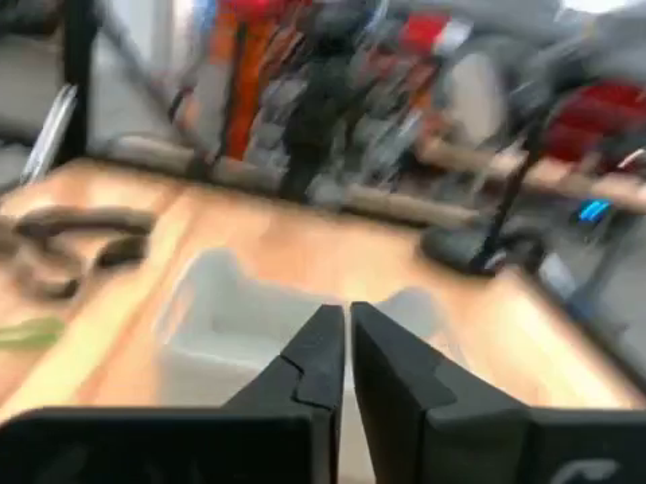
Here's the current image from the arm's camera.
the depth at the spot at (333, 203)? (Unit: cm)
Approx. 72.4 centimeters.
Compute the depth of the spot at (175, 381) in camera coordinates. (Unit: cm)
Approx. 23.0 centimeters.
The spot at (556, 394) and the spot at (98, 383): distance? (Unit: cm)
Approx. 40.2 centimeters.
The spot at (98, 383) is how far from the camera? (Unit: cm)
Approx. 29.8 centimeters.
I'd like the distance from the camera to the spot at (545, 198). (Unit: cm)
Approx. 380.8 centimeters.
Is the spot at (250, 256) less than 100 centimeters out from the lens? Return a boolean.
True
